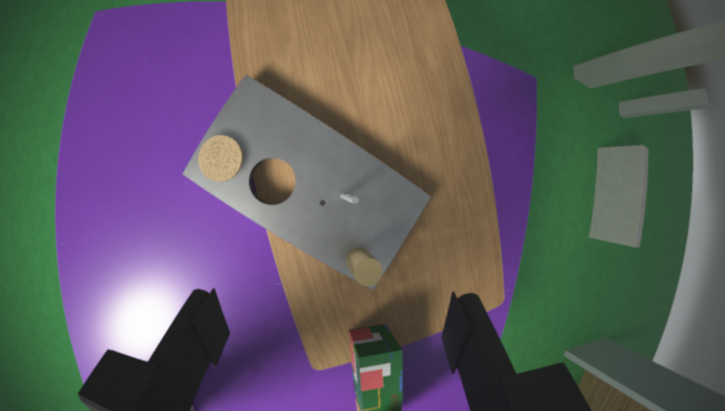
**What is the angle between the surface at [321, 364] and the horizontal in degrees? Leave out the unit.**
1

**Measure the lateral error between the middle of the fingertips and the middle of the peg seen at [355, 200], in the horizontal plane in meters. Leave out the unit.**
0.044

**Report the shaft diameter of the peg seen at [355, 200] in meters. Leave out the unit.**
0.005

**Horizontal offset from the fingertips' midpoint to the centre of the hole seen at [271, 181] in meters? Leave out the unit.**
0.057

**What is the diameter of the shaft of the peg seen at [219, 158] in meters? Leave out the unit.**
0.041

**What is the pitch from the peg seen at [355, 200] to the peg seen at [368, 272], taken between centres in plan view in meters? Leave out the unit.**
0.063

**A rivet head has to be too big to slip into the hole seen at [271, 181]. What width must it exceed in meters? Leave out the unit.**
0.043

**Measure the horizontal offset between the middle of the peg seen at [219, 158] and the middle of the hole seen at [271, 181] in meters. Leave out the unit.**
0.052

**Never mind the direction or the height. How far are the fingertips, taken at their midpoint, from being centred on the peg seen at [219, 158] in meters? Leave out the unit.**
0.106

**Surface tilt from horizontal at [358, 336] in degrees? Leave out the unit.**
90

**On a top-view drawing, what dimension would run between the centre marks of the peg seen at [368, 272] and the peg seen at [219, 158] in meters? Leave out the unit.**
0.160

